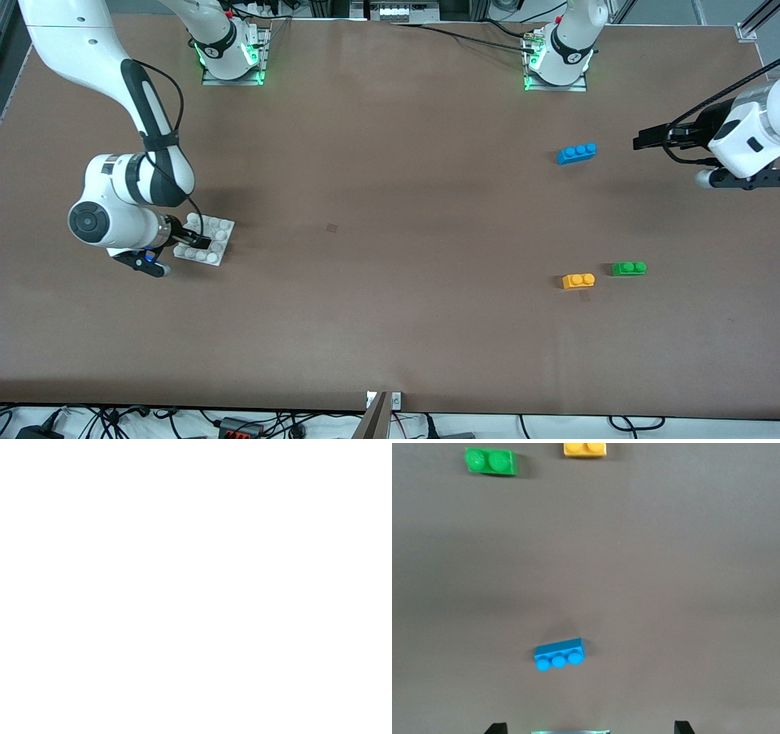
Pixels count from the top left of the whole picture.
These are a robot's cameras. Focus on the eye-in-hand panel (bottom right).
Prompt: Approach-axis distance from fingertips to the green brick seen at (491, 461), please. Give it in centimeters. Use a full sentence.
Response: In the gripper's forward direction, the gap from the tips to the green brick seen at (491, 461) measures 25cm.

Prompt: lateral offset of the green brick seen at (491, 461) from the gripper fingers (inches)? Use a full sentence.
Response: Laterally, the green brick seen at (491, 461) lies away from the gripper tips by 6in left.

